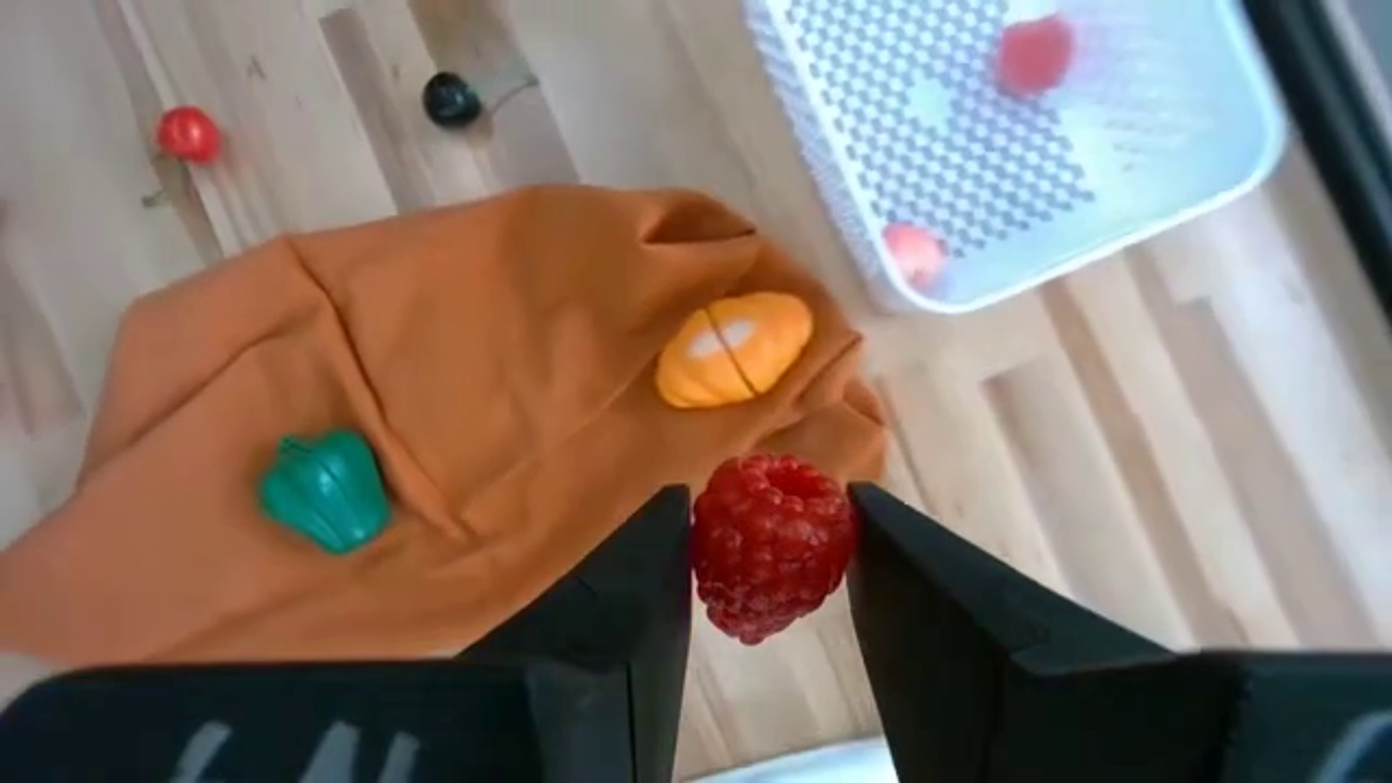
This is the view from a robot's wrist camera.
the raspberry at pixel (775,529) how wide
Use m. 0.021 m, roughly.
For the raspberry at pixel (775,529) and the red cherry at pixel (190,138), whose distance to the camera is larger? Farther: the red cherry
